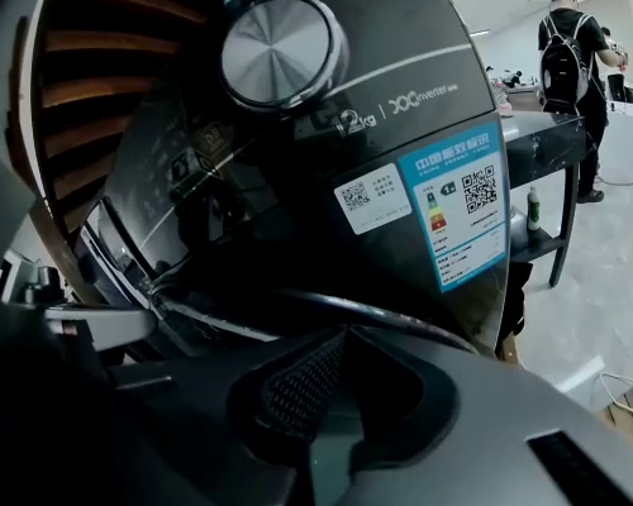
what depth is the blue-and-white energy sticker at (457, 216) at
Use centimeters. Round it.
10 cm
Is the spot at pixel (395, 199) nearer than 8 cm to the camera or not? Reply YES or NO.
NO
The spot at pixel (265, 75) closer than the spot at pixel (176, 154)? Reply YES or NO.
YES
